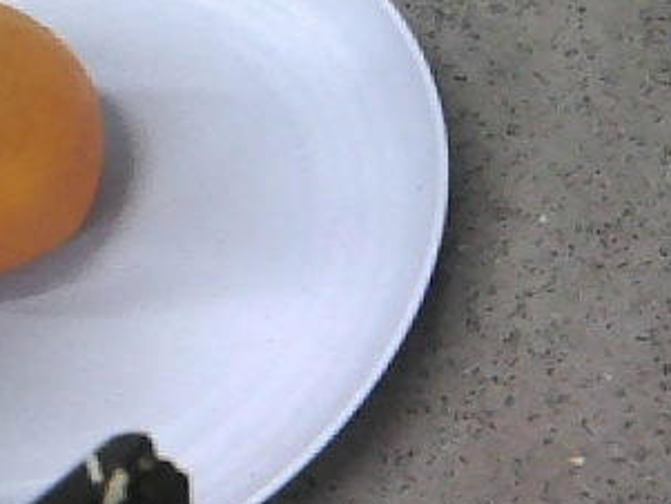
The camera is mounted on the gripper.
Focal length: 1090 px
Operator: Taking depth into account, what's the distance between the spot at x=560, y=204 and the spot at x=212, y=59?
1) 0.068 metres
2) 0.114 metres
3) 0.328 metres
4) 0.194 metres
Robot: 2)
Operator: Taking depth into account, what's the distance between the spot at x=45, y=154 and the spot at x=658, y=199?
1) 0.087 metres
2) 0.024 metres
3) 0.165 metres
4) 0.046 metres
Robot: 3)
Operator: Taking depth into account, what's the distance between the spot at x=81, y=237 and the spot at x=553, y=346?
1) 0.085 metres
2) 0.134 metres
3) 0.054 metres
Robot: 2)
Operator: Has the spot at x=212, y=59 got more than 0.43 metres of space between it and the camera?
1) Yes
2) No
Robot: 2)
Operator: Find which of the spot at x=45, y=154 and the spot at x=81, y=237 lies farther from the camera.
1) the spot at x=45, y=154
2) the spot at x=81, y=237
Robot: 2)
